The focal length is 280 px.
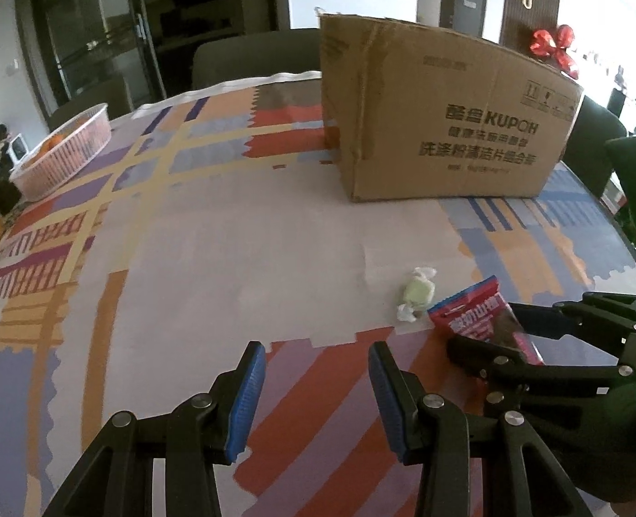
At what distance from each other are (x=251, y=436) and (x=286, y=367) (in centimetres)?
4.5

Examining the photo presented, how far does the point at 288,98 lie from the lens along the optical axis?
42.4 centimetres

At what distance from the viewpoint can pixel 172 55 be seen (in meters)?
1.200

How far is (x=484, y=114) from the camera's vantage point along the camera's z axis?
0.546ft

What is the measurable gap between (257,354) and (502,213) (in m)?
0.255

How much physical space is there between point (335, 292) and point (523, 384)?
125 mm

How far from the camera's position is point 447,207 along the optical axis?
233 millimetres

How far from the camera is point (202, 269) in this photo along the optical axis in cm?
19.8

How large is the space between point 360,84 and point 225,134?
9.79 inches

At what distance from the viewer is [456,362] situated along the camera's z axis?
5.59 inches

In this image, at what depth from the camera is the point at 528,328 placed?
127 millimetres

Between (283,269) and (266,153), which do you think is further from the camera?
(266,153)

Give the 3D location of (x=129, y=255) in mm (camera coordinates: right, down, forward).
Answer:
(-167, -5, 210)

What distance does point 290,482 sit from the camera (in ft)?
0.359

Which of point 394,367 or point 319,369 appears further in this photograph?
point 319,369

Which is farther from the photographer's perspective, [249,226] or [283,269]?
[249,226]

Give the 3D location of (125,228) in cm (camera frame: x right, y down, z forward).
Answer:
(-19.2, -3.3, 23.4)
